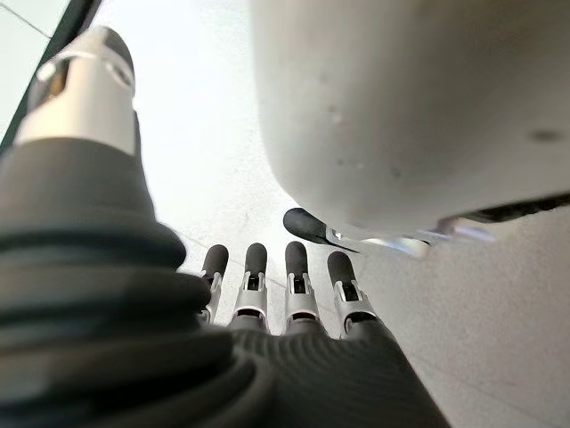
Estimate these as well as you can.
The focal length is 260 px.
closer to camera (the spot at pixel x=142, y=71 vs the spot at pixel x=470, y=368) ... The spot at pixel x=470, y=368.
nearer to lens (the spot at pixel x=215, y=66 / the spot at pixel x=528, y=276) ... The spot at pixel x=528, y=276.
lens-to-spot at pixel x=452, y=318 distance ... 0.460 m.
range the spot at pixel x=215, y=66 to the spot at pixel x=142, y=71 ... 0.165 m.
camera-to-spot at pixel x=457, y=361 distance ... 0.460 m.
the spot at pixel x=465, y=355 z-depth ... 0.460 m.
